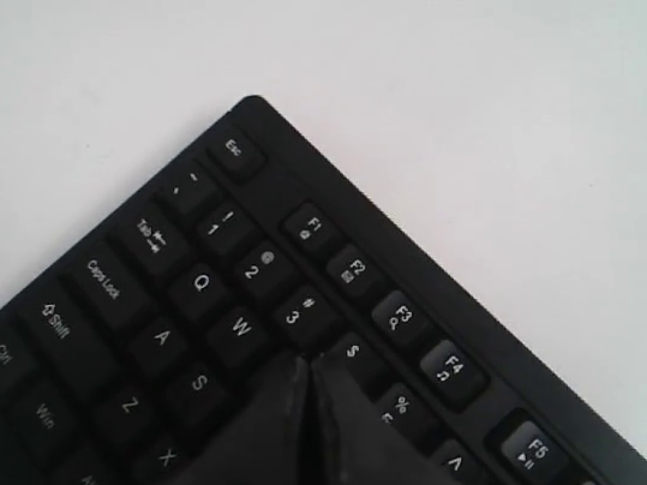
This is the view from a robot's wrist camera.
Which way and how far, on each of its three axes, should the hand travel to reach the keyboard at [249, 255]?
Answer:
left: 17 millimetres, then up: 13 millimetres, then forward: 69 millimetres
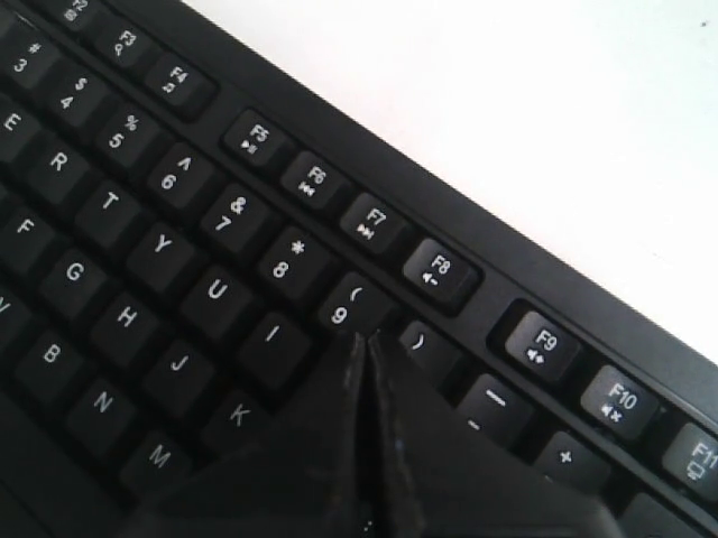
Which way and how far, on each of its three axes, should the hand travel to reach the keyboard at [203, 223]?
a: left: 40 millimetres, then up: 31 millimetres, then forward: 32 millimetres
b: right: 40 millimetres, then down: 31 millimetres, then forward: 32 millimetres
c: right: 40 millimetres, then up: 31 millimetres, then forward: 32 millimetres
d: left: 40 millimetres, then down: 31 millimetres, then forward: 32 millimetres
Answer:
a
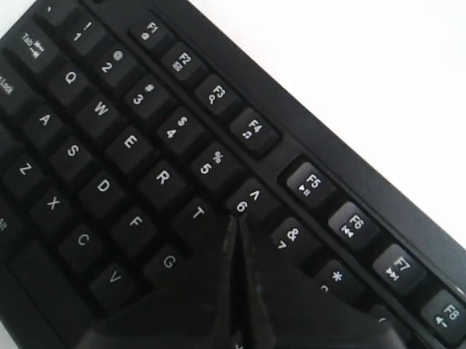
Which way and how far, on each of its three axes, should the hand travel to reach the keyboard at [144, 130]?
a: right: 35 millimetres, then down: 36 millimetres, then forward: 33 millimetres
b: left: 35 millimetres, then down: 36 millimetres, then forward: 33 millimetres
c: left: 35 millimetres, then up: 36 millimetres, then forward: 33 millimetres
d: right: 35 millimetres, then up: 36 millimetres, then forward: 33 millimetres
Answer:
c
